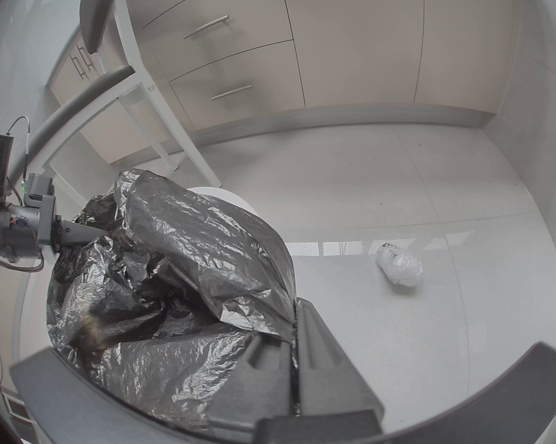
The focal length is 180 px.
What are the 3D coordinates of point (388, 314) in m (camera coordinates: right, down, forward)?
(0.202, 0.176, 0.277)

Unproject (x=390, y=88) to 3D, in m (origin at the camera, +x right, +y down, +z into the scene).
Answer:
(0.353, -0.417, 0.399)

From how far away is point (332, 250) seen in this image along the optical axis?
373 millimetres

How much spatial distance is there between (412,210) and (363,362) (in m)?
0.350

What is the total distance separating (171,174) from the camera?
728 mm

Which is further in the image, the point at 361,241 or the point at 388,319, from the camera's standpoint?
the point at 361,241

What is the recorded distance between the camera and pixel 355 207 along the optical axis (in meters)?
0.411

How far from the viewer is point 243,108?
0.551 meters

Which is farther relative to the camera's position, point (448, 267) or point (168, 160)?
point (168, 160)

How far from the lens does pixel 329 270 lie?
1.157ft

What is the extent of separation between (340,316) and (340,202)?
26.6 cm

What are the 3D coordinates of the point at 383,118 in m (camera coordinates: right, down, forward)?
(0.407, -0.394, 0.546)

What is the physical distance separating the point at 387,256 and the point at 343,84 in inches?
19.95

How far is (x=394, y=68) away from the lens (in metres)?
0.343

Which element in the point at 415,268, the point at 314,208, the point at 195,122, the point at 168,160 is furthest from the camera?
the point at 168,160

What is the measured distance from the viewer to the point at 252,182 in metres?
0.550

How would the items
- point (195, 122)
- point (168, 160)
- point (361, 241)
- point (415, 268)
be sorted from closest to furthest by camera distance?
1. point (415, 268)
2. point (361, 241)
3. point (195, 122)
4. point (168, 160)

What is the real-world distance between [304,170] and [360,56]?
1.264 ft

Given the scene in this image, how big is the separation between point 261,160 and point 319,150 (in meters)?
0.205

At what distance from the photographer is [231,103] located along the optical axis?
1.763ft

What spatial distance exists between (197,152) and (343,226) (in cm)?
44.1

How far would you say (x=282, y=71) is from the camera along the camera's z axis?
0.423 m

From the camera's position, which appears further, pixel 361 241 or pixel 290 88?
pixel 290 88
